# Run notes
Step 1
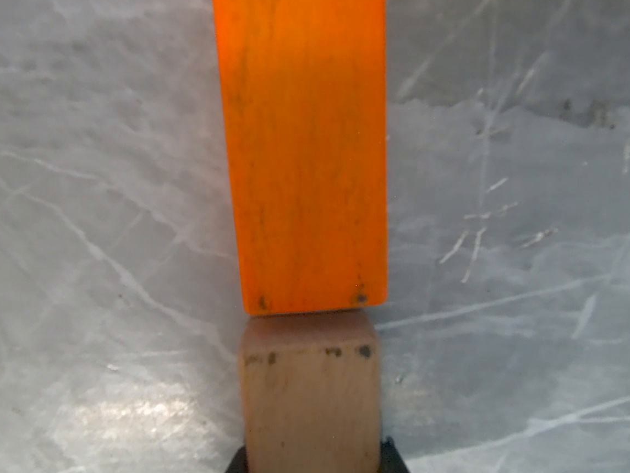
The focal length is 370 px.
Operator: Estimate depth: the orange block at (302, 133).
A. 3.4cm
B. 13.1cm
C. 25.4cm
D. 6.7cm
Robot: D
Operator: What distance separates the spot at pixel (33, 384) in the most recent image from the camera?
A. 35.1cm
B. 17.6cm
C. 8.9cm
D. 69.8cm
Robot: C
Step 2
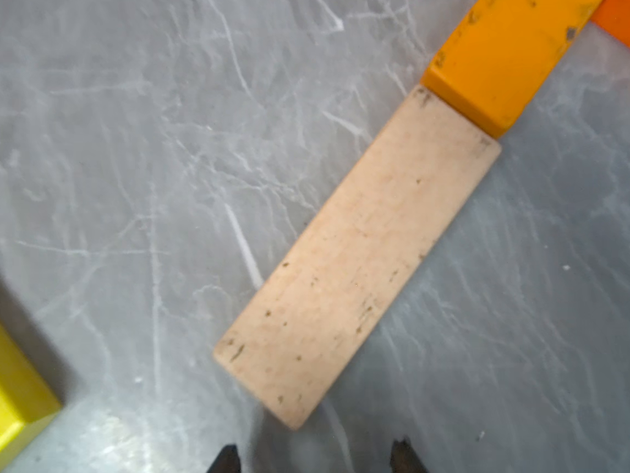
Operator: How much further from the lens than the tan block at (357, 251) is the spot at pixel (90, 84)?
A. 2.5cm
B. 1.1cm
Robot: A
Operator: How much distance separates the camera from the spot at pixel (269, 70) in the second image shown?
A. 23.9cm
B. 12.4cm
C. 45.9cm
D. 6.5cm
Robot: B
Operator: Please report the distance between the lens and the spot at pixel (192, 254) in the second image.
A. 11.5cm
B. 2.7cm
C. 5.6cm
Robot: A
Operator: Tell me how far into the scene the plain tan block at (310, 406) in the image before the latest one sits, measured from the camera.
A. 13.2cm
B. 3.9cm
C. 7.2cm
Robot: C
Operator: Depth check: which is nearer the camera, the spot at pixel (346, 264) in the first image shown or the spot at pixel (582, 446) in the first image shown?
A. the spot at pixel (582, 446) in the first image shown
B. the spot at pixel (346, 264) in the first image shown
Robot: B
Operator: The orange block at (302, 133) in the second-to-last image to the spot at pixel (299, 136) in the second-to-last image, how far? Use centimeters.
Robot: 0.1cm
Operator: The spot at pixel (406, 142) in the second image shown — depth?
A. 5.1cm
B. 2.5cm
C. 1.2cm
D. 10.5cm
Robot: D
